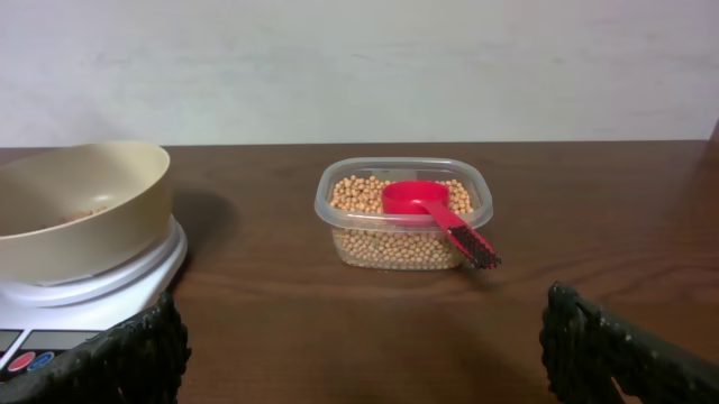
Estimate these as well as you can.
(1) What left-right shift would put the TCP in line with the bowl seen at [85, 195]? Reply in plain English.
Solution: Probably 11.1 in left.
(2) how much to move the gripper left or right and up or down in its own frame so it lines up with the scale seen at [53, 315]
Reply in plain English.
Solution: Move 9.5 in left and 5.1 in down.
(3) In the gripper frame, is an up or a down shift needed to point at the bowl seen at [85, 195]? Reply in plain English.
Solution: Shift down.
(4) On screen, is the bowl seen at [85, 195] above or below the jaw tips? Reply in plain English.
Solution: In the picture, the bowl seen at [85, 195] is above the jaw tips.
